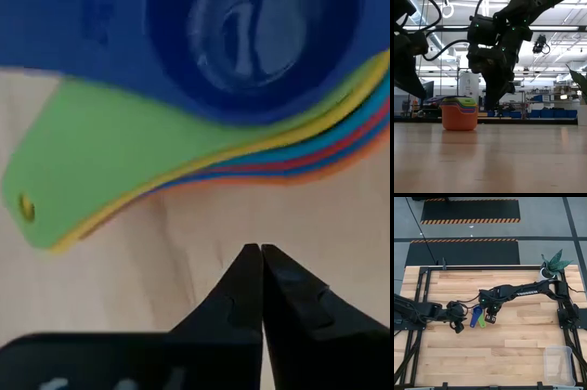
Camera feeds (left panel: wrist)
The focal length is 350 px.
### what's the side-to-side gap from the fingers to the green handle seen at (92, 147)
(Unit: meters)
Something like 0.048 meters to the left.

